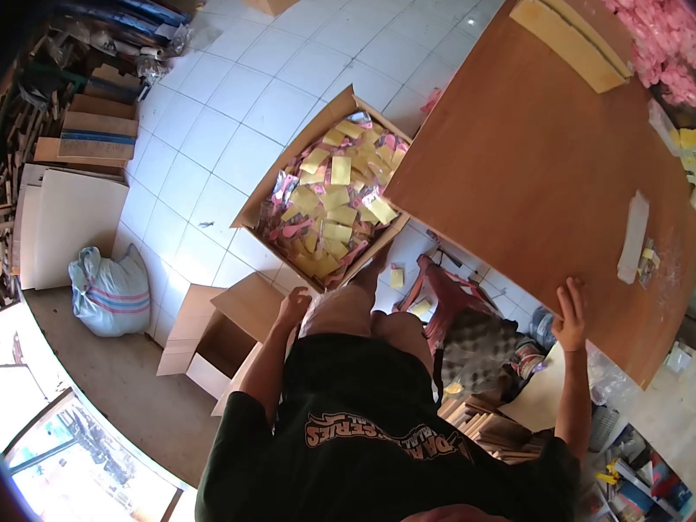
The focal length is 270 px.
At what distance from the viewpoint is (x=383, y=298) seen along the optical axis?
1406 mm

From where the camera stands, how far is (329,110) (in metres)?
0.795

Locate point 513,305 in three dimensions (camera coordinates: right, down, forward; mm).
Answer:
(995, 265, 1391)

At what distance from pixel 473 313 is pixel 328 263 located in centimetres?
53.1

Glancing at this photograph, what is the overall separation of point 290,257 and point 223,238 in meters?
0.675

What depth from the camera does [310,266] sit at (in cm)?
98.4

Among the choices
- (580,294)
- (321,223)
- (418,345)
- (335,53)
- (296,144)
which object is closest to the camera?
(580,294)

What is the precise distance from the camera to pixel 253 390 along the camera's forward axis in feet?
1.325

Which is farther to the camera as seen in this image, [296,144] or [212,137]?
[212,137]

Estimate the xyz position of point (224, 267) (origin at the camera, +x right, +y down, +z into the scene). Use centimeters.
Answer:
(-72.0, 3.2, 145.5)

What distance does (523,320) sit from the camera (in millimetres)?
1404

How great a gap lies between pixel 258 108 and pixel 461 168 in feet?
4.464

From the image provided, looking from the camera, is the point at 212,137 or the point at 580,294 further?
the point at 212,137

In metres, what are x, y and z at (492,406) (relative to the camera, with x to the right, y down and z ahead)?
(0.778, 0.798, 1.163)

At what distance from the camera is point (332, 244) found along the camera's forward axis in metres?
0.971

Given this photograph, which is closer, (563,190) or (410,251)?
(563,190)

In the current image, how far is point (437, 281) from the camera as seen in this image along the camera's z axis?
986 mm

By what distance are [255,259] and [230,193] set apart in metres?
0.402

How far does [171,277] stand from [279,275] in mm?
819

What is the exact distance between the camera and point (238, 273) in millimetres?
1426

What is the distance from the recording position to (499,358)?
727 millimetres

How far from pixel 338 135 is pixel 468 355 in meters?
0.842

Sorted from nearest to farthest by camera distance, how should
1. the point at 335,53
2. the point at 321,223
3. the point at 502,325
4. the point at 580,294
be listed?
the point at 580,294 → the point at 502,325 → the point at 321,223 → the point at 335,53
